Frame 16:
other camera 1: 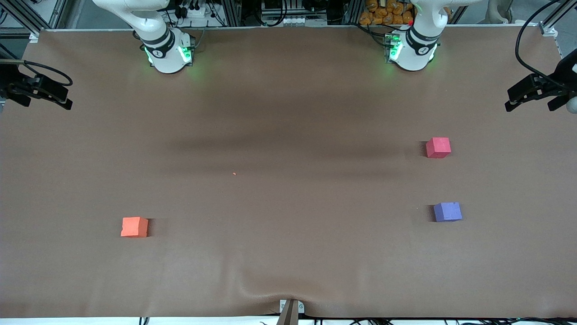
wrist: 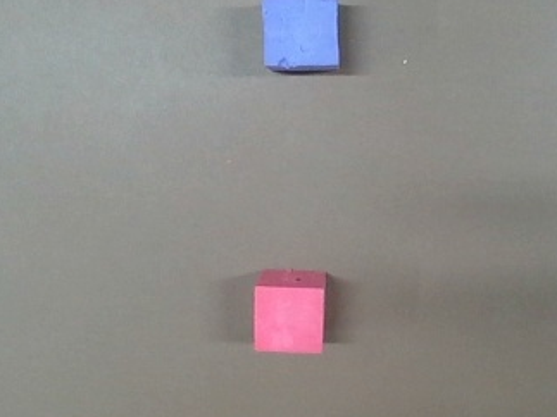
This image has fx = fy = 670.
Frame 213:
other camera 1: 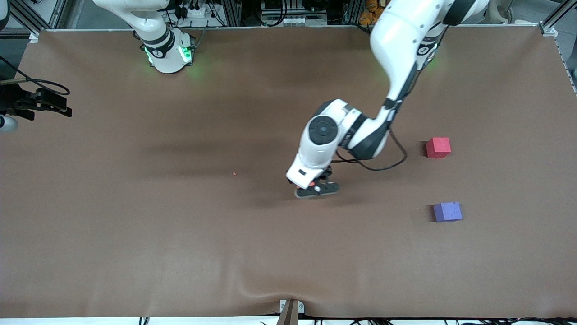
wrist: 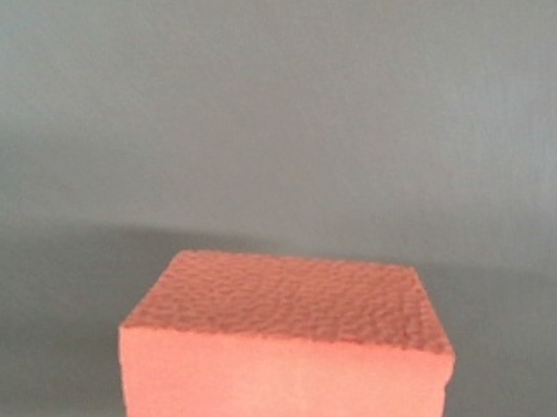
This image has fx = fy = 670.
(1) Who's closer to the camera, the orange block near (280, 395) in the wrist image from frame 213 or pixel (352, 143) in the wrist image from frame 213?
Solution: The orange block near (280, 395) in the wrist image from frame 213
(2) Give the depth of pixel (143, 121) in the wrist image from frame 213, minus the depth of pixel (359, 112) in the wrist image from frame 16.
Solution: -0.351 m
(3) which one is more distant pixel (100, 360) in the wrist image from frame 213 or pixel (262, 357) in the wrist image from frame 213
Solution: Pixel (100, 360) in the wrist image from frame 213
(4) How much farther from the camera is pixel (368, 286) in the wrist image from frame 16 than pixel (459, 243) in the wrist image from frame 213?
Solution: 0.368 m
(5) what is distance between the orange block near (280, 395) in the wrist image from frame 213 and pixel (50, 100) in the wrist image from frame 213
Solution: 0.167 m
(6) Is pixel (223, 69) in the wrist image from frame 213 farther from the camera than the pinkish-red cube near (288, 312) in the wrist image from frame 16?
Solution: No
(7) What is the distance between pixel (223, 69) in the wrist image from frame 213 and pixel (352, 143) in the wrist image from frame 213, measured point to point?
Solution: 0.056 m
